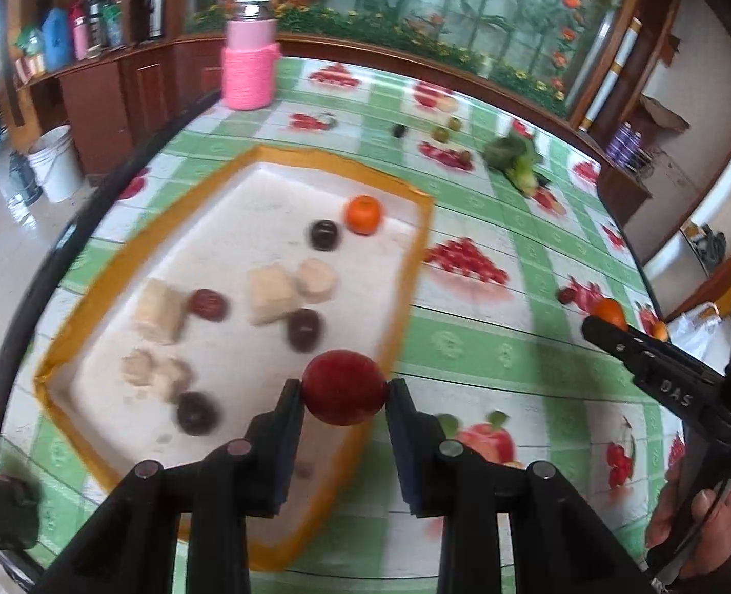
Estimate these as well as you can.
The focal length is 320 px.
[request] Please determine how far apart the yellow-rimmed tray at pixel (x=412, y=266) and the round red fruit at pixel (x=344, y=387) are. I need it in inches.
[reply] 5.1 inches
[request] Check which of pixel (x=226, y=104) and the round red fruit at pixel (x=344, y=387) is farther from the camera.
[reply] Pixel (x=226, y=104)
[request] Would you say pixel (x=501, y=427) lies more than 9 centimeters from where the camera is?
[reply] Yes
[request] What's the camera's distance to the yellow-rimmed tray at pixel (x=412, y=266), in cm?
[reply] 21.7 centimeters
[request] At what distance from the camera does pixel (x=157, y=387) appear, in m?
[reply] 0.148 meters
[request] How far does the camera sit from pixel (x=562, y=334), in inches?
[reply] 10.9 inches
